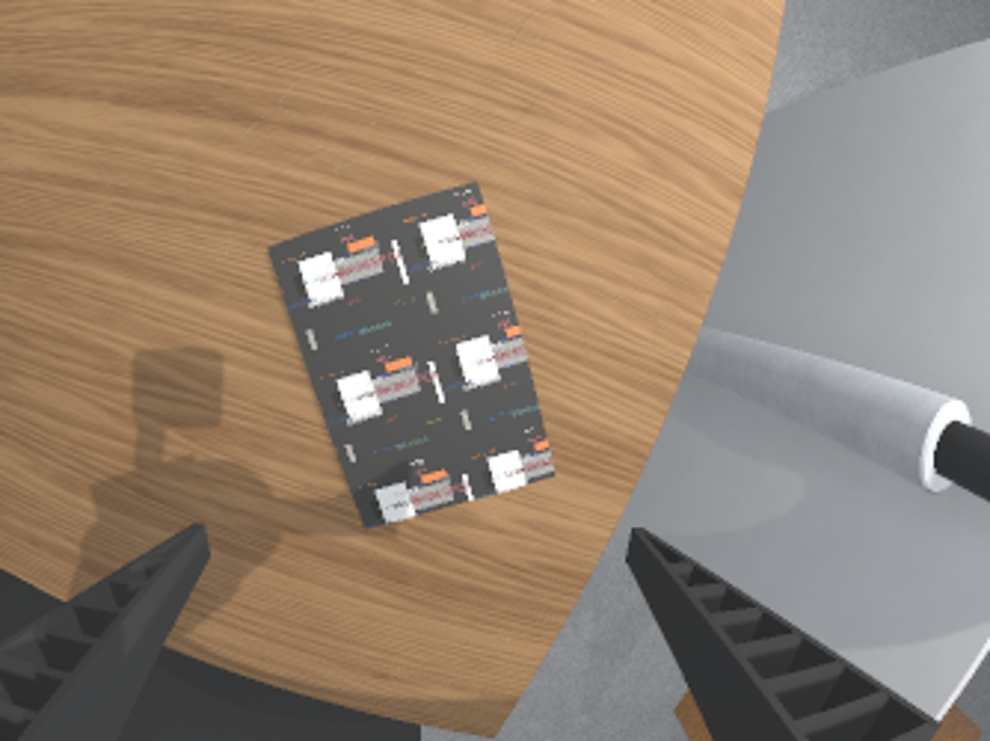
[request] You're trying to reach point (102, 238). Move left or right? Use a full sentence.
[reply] To bring the tool in line with point (102, 238), nudge it left.
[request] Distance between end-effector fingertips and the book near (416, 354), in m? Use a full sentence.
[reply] The distance separating the book near (416, 354) from the fingertips is 0.185 meters.
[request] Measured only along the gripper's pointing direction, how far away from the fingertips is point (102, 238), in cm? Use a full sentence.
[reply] The forward distance from the fingertips along the gripper's axis to point (102, 238) is 20.2 centimeters.
